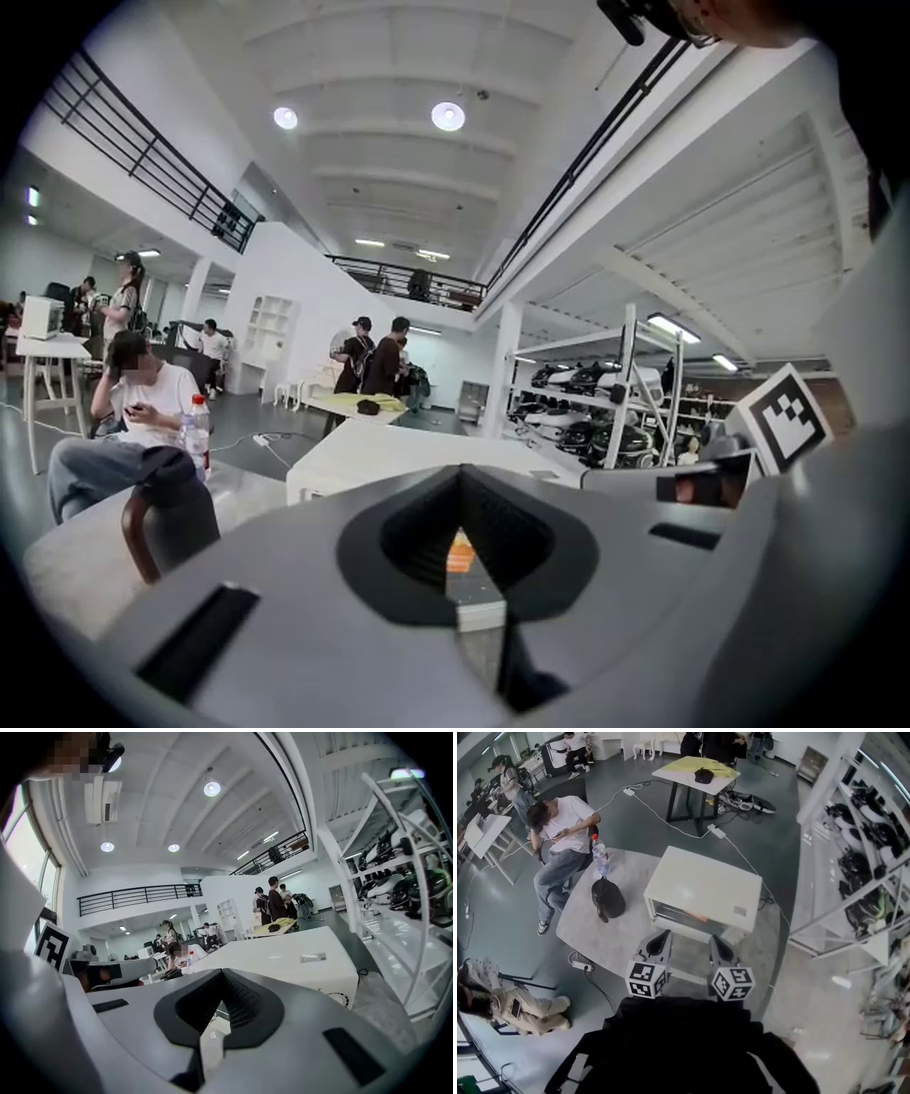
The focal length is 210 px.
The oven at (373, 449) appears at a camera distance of 0.3 metres.
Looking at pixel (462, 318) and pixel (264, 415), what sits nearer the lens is pixel (264, 415).
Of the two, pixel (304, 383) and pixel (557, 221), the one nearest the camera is pixel (557, 221).
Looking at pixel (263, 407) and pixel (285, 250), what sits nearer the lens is pixel (263, 407).
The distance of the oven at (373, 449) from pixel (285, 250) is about 4.9 metres.
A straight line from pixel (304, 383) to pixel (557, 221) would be 4.2 metres long.
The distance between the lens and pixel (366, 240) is 5.9 metres.
